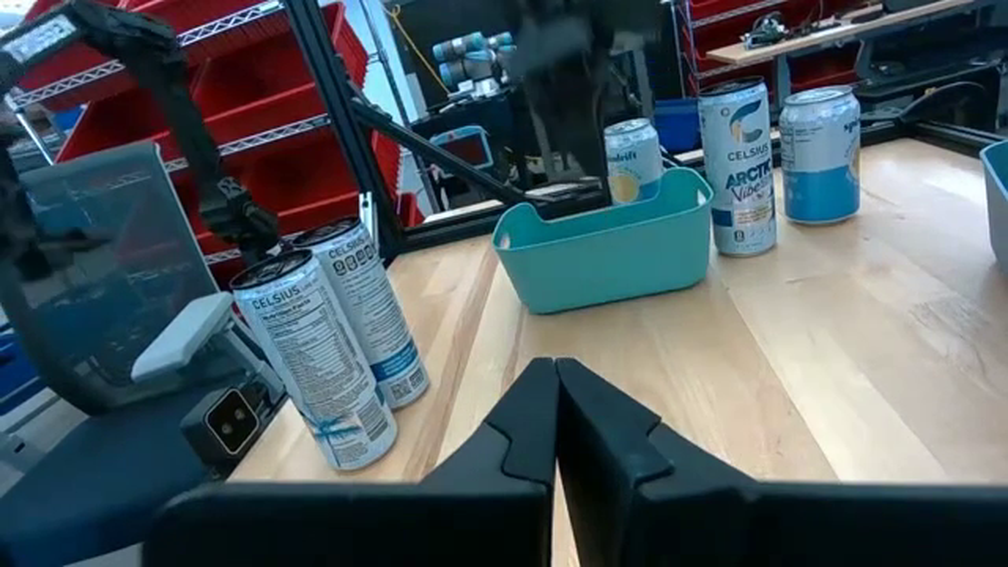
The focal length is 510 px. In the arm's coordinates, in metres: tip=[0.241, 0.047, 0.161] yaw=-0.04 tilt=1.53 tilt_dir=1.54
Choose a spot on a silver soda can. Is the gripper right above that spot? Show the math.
Silver soda can: at (733, 101)
Spot straight below the gripper: below the image
Offset right in the image: about 0.185 m
Offset up in the image: about 0.367 m
Image right, in the arm's axes = (cos(yaw), sin(yaw)) = (cos(-0.04), sin(-0.04)) = (0.999, -0.040)
Image up, in the arm's axes = (-sin(yaw), cos(yaw)) = (0.040, 0.999)
Move = offset right * image right + offset up * image up = 0.185 * (0.999, -0.040) + 0.367 * (0.040, 0.999) = (0.199, 0.359) m
New position = tip + move = (0.241, 0.047) + (0.199, 0.359) = (0.440, 0.406) m
Distance to move = sqrt(0.199^2 + 0.359^2) = 0.410 m
Lined up (within 0.02 m)? 0.410 >= 0.02, so no
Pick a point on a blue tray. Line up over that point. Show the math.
Blue tray: at (627, 251)
Spot straight below the gripper: below the image
Offset right in the image: about 0.067 m
Offset up in the image: about 0.333 m
Image right, in the arm's axes = (cos(yaw), sin(yaw)) = (cos(-0.04), sin(-0.04)) = (0.999, -0.040)
Image up, in the arm's axes = (-sin(yaw), cos(yaw)) = (0.040, 0.999)
Move = offset right * image right + offset up * image up = 0.067 * (0.999, -0.040) + 0.333 * (0.040, 0.999) = (0.080, 0.330) m
New position = tip + move = (0.241, 0.047) + (0.080, 0.330) = (0.321, 0.377) m
Distance to move = sqrt(0.080^2 + 0.330^2) = 0.340 m
Lined up already (within 0.02 m)? 0.340 >= 0.02, so no
